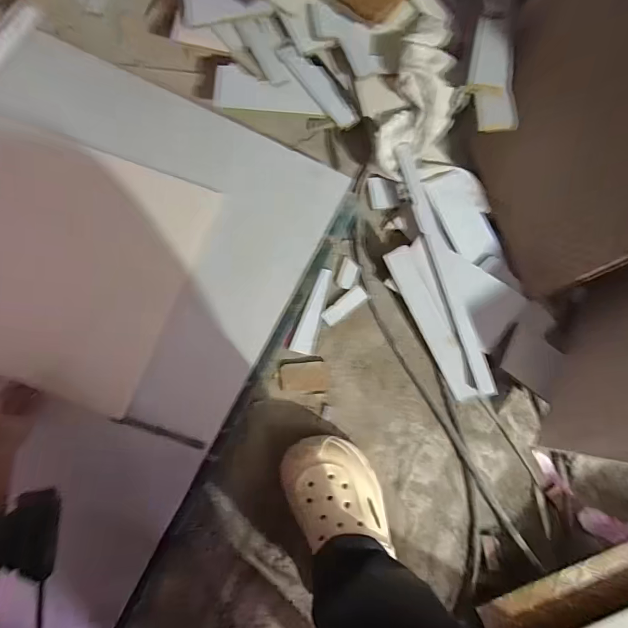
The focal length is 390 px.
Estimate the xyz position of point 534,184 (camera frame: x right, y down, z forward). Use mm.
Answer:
(366, -215, 644)

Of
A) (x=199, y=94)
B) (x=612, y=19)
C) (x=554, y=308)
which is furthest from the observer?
(x=199, y=94)

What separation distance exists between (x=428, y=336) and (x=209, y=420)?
36.1 cm

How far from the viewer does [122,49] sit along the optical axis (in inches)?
27.43

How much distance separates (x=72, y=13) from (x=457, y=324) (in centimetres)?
87.8

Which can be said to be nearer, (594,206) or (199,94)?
(594,206)

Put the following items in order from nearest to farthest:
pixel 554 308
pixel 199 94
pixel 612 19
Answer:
pixel 612 19 < pixel 554 308 < pixel 199 94

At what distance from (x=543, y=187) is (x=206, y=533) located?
0.738 meters

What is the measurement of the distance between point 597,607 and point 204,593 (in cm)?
53.0

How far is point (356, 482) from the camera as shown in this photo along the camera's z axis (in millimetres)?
518

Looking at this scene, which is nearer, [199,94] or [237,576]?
[237,576]

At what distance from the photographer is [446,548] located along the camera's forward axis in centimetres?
56.2

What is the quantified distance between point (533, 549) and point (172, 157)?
2.566 ft

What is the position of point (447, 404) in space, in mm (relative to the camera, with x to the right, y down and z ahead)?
(202, 137, 589)

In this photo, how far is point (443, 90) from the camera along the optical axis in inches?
21.97

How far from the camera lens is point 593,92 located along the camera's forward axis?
1.780 feet

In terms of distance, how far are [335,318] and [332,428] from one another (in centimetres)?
16.7

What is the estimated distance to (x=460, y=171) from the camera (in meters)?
0.612

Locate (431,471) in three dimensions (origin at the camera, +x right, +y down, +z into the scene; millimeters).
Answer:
(176, 235, 580)

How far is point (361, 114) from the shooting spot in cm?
60.9

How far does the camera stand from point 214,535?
545mm

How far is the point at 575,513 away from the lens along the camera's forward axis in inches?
22.47

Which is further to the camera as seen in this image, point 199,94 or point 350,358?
point 199,94
